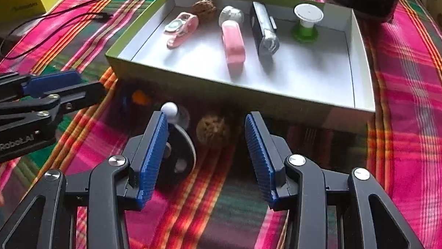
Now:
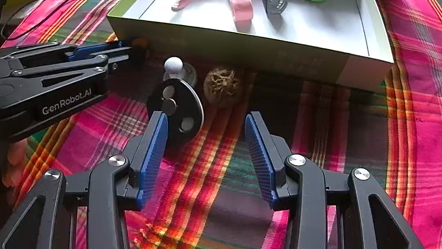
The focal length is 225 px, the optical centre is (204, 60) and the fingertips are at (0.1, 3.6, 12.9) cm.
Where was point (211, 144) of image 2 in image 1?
[202, 181]
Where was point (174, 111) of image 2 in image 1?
[169, 154]
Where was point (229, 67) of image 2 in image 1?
[221, 111]
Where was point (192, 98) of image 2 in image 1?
[185, 141]
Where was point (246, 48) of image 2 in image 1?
[237, 95]
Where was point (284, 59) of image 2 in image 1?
[272, 106]
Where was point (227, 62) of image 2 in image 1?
[219, 103]
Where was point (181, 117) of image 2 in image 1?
[175, 159]
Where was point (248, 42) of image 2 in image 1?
[239, 91]
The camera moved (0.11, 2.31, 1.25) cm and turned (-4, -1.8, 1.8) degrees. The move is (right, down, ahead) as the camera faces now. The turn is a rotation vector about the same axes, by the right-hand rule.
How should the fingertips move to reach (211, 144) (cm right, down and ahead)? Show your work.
Same point in image 1: (202, 181)
Lens distortion: too large to triangulate
Depth ≈ 14.1 cm
Right of the camera ≈ 0.5 cm
Down from the camera ≈ 5.5 cm
From the fingertips = (right, down, depth) − fingertips = (0.5, 5.5, 14.1) − (0.1, 3.6, 12.9) = (0.4, 1.9, 1.2) cm
Between the fingers? no
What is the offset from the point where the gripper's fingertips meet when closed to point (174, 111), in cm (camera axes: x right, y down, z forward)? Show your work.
Same point in image 1: (169, 154)
Lens distortion: too large to triangulate
Depth ≈ 13.9 cm
Right of the camera = (x − centre x) × depth / focal length = (174 − 204) × 13.9 / 225 = -1.9 cm
Down from the camera = (y − centre y) × depth / focal length = (111 − 60) × 13.9 / 225 = 3.2 cm
From the fingertips = (right, down, depth) − fingertips = (-1.9, 3.2, 13.9) − (0.1, 3.6, 12.9) = (-2.0, -0.4, 1.0) cm
Between the fingers? maybe
